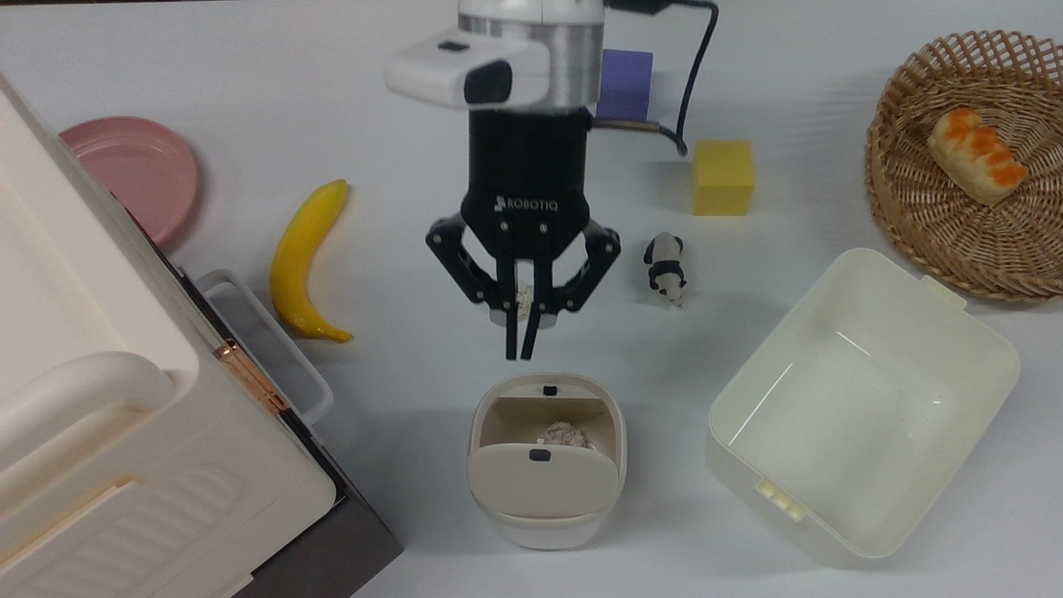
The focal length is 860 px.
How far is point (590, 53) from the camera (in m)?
0.501
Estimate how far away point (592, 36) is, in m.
0.499
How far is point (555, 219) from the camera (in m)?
0.554
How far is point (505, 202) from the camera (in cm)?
54.9
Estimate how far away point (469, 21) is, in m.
0.493
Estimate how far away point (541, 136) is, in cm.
50.9
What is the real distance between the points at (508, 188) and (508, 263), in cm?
5.8
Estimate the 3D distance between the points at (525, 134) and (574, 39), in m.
0.062
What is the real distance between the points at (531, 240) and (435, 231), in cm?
6.2
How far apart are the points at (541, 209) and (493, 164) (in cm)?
4.8
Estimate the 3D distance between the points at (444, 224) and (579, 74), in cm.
13.7
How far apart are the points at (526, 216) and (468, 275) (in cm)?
5.7
